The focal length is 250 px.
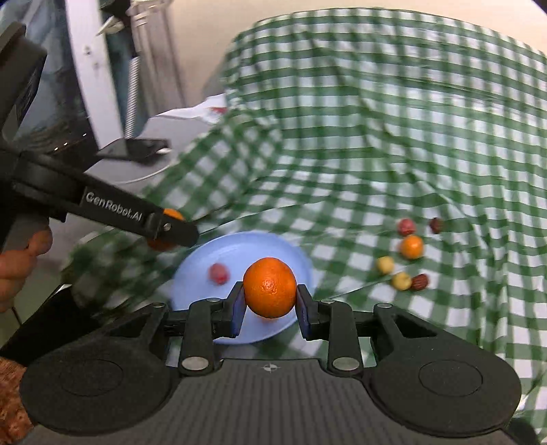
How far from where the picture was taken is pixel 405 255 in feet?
1.198

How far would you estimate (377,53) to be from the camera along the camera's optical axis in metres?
0.494

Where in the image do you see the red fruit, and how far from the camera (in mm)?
(218, 272), 359 mm

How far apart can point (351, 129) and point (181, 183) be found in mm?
413

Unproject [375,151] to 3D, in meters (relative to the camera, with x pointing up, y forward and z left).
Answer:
(0.179, 0.536, -0.238)

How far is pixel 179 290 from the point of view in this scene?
13.51 inches

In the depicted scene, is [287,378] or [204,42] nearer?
[287,378]

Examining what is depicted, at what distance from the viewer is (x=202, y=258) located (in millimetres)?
397

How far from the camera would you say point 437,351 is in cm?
5.4

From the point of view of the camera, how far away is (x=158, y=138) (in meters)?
0.490

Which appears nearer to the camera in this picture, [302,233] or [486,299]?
[486,299]

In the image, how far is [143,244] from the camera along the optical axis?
0.364 metres

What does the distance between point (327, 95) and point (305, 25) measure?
0.226 meters

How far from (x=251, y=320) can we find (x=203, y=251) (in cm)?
14.2

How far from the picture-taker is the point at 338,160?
593mm

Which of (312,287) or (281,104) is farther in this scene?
(281,104)

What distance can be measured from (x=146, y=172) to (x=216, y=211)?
6.43 inches

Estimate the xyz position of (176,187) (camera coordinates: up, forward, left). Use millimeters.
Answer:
(75, 434, 173)
